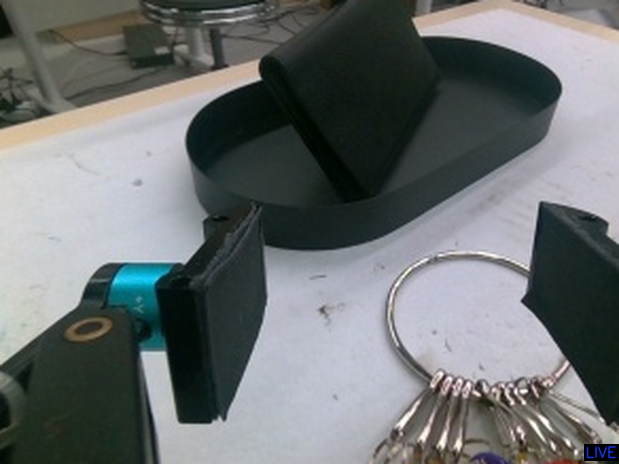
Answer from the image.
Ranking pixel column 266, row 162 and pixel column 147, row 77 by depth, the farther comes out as pixel column 147, row 77.
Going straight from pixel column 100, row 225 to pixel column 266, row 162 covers 106 millimeters.
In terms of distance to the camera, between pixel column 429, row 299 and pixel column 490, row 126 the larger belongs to pixel column 490, row 126.
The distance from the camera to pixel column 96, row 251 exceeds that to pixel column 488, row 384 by 75 millimeters.
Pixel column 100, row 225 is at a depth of 270 millimeters.
